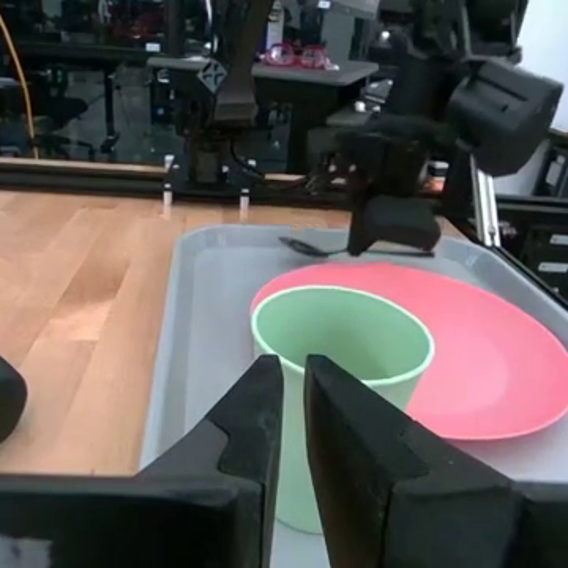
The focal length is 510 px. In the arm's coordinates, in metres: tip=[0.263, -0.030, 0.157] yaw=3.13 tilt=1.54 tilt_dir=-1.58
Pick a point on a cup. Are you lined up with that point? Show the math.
Cup: pixel (336, 322)
Where the gripper would land if lowered vertically: below the picture
Offset right in the picture ~ 0.042 m
Offset up in the picture ~ 0.147 m
Picture right, in the arm's axes = (cos(yaw), sin(yaw)) = (cos(3.13), sin(3.13)) = (-1.000, 0.012)
Picture up, in the arm's axes = (-sin(yaw), cos(yaw)) = (-0.012, -1.000)
Move = offset right * picture right + offset up * picture up = 0.042 * (-1.000, 0.012) + 0.147 * (-0.012, -1.000) = (-0.044, -0.146) m
Target = tip + move = (0.263, -0.030) + (-0.044, -0.146) = (0.219, -0.176) m
Distance to move = sqrt((-0.044)**2 + (-0.146)**2) = 0.152 m
Lined up (within 0.02 m)? 0.152 >= 0.02, so no
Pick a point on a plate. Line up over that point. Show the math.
Plate: pixel (497, 387)
Where the gripper would land if lowered vertically: below the picture
Offset right in the picture ~ 0.196 m
Offset up in the picture ~ 0.240 m
Picture right, in the arm's axes = (cos(yaw), sin(yaw)) = (cos(3.13), sin(3.13)) = (-1.000, 0.012)
Picture up, in the arm's axes = (-sin(yaw), cos(yaw)) = (-0.012, -1.000)
Move = offset right * picture right + offset up * picture up = 0.196 * (-1.000, 0.012) + 0.240 * (-0.012, -1.000) = (-0.199, -0.238) m
Target = tip + move = (0.263, -0.030) + (-0.199, -0.238) = (0.064, -0.268) m
Distance to move = sqrt((-0.199)**2 + (-0.238)**2) = 0.310 m
Lined up before the move (within 0.02 m)? 0.310 >= 0.02, so no
